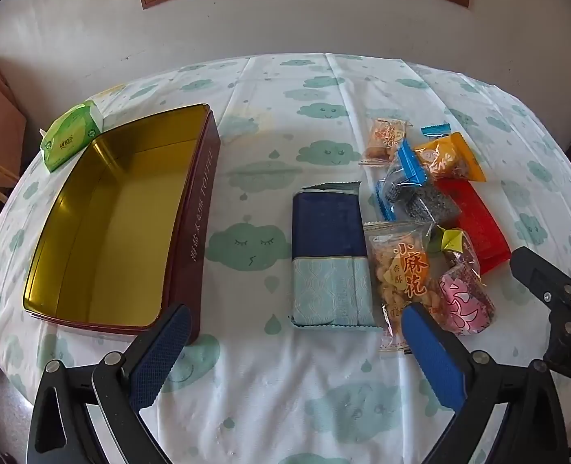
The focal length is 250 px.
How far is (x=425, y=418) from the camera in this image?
0.115m

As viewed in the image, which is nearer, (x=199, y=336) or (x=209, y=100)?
(x=199, y=336)

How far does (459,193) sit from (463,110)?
253mm

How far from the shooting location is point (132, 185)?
0.255m

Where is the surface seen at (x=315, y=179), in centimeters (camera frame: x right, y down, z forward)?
(2.8, -5.1, 23.5)

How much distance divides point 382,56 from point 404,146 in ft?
3.711

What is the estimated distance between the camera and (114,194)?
0.818ft

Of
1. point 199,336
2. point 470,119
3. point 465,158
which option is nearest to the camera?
point 199,336

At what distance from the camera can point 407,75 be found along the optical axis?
15.35 inches

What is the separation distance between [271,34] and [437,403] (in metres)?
1.287

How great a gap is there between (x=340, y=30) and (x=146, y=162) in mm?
1083

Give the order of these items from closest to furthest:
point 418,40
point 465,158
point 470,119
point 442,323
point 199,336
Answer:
point 442,323
point 199,336
point 465,158
point 470,119
point 418,40

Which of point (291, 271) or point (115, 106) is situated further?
point (115, 106)

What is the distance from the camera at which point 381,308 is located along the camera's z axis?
0.517 feet

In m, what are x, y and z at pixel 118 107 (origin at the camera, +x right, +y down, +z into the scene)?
(-0.359, -0.263, 0.401)

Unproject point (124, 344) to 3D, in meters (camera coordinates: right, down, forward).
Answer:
(-0.132, 0.090, 0.158)

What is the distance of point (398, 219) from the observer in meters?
0.203

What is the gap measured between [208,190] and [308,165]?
10.2cm

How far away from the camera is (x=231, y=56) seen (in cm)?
98.1

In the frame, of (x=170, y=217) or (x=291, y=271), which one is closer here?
(x=291, y=271)

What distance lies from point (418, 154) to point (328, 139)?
0.102 meters

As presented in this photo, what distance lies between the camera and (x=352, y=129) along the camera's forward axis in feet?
0.914

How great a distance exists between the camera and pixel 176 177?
253 mm
